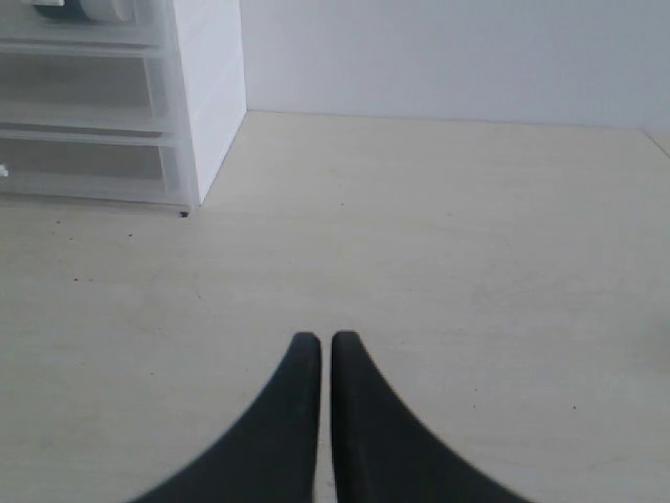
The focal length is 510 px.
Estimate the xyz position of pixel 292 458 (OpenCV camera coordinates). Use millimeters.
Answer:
(-5, 30, 68)

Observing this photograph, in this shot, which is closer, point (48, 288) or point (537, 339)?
point (537, 339)

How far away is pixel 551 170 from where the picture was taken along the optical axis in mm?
573

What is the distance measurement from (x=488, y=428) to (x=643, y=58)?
0.52 metres

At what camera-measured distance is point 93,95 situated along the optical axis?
43.4 centimetres

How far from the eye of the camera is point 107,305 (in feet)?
1.24

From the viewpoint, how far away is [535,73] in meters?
0.63

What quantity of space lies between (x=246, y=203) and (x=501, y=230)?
0.24 m

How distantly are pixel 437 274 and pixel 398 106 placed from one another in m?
0.31

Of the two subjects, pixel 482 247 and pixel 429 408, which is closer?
pixel 429 408

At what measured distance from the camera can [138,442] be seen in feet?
0.95

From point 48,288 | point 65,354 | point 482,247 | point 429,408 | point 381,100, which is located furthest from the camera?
point 381,100

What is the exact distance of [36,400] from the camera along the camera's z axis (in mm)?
310

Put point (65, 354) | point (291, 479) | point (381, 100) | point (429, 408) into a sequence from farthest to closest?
point (381, 100) → point (65, 354) → point (429, 408) → point (291, 479)

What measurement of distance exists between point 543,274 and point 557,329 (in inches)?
2.51

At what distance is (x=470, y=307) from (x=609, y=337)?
96 millimetres

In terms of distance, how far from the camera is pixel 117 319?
0.37m

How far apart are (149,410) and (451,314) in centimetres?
21.4

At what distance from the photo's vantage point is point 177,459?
28.3 cm

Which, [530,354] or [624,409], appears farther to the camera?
[530,354]

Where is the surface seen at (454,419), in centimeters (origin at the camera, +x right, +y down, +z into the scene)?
(7.2, 11.3, 30.9)

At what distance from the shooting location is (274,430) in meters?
0.08

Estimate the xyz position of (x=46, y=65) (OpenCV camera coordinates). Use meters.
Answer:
(-0.231, -0.132, 0.419)
